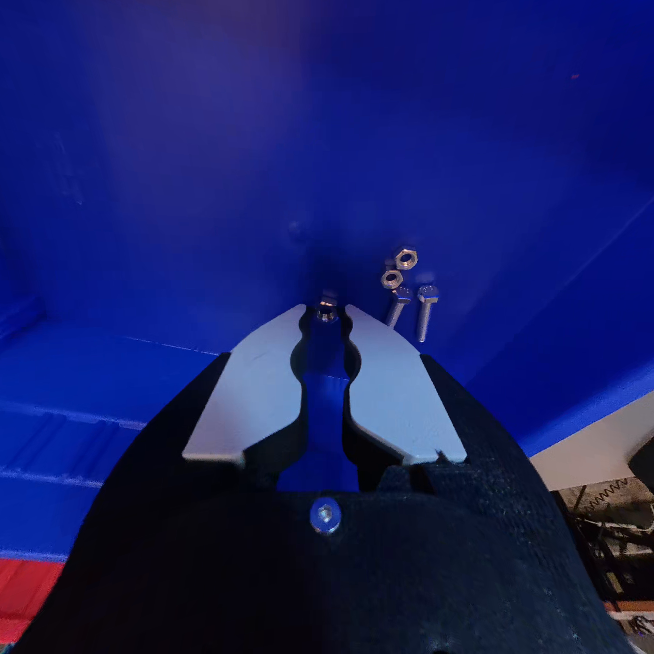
* **the spot at pixel (469, 275) depth estimate:** 13.1cm
* **estimated depth of the spot at pixel (138, 283):** 14.1cm
* **camera depth of the spot at pixel (605, 8):** 7.5cm
* **depth to the spot at pixel (620, 146):** 9.6cm
* **the spot at pixel (345, 322) camera distance:** 12.2cm
* **camera-to-spot at pixel (396, 119) distance:** 9.3cm
* **the spot at pixel (1, 225) depth value:** 12.1cm
* **range the spot at pixel (620, 146) to the spot at pixel (345, 322):** 11.5cm
